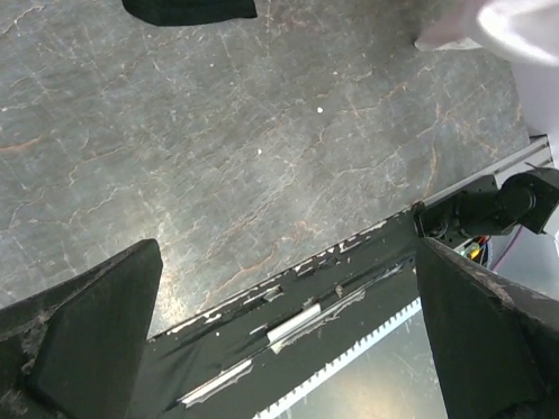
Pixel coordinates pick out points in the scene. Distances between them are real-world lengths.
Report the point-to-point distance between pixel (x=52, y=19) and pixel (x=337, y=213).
About 33.3 centimetres.
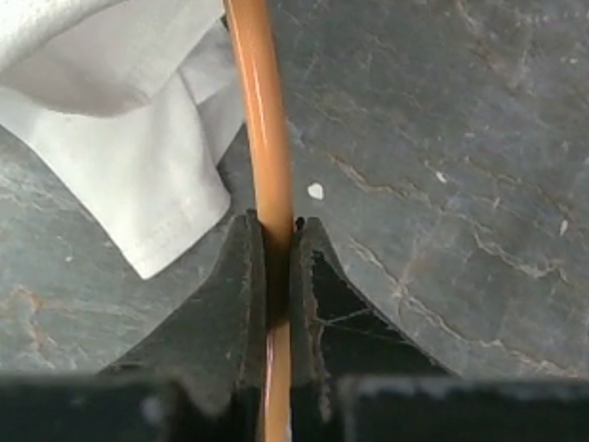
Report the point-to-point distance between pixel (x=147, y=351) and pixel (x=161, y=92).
About 22.0 centimetres.
